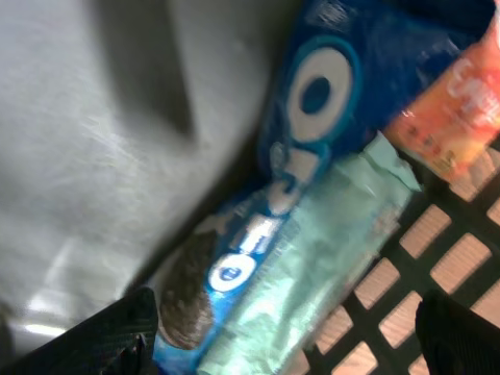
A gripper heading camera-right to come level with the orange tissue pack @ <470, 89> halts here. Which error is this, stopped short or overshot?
stopped short
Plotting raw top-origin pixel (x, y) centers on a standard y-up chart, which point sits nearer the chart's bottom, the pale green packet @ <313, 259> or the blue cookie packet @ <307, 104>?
the blue cookie packet
